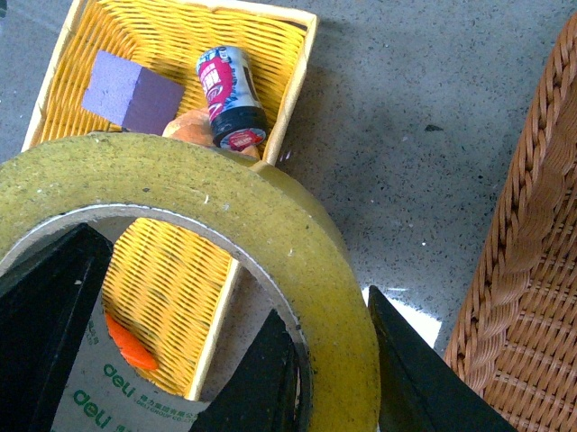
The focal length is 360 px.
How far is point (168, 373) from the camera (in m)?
0.353
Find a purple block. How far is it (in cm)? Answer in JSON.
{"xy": [129, 94], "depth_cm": 31.9}
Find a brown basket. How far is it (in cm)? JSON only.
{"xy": [511, 350], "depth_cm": 24.1}
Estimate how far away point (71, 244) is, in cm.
8.7
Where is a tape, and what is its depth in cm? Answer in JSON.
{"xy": [259, 215], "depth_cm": 7.4}
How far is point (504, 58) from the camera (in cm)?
25.8
